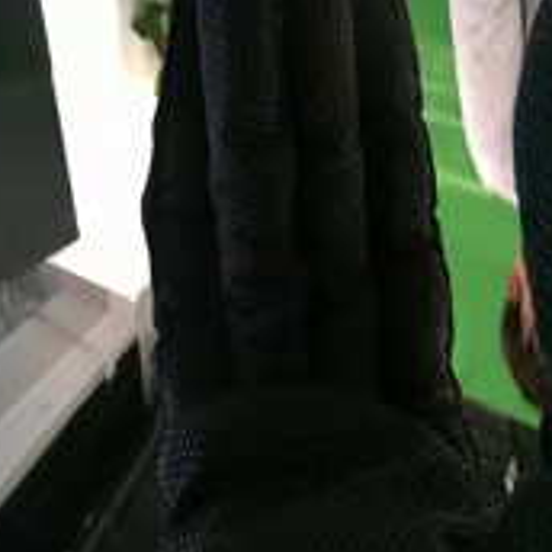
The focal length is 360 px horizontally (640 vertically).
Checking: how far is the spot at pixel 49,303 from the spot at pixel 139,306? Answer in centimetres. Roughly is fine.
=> 68
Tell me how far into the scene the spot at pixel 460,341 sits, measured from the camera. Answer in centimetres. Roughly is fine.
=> 155
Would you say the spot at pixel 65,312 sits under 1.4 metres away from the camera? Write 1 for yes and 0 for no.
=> 0
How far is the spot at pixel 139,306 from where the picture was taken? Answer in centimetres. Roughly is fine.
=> 332
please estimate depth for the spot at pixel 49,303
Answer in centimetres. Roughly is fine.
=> 318
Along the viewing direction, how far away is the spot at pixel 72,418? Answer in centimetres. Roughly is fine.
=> 273
